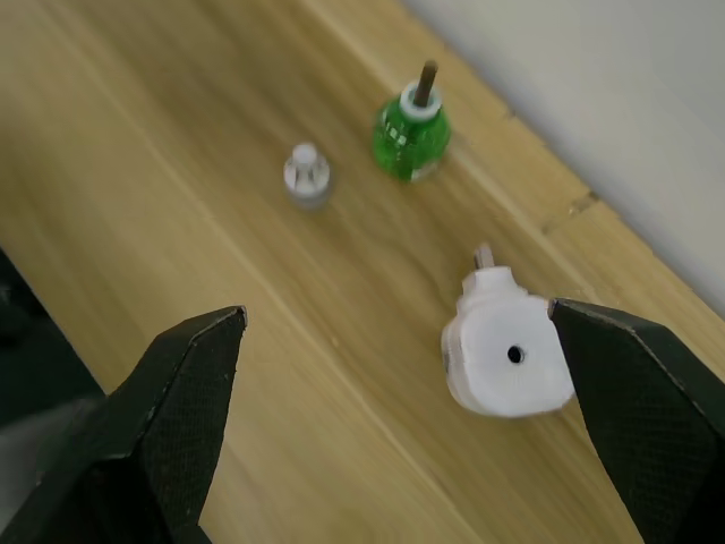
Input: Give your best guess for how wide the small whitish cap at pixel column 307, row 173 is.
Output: 2.8 cm
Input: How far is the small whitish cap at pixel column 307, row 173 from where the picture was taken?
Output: 24.6 cm
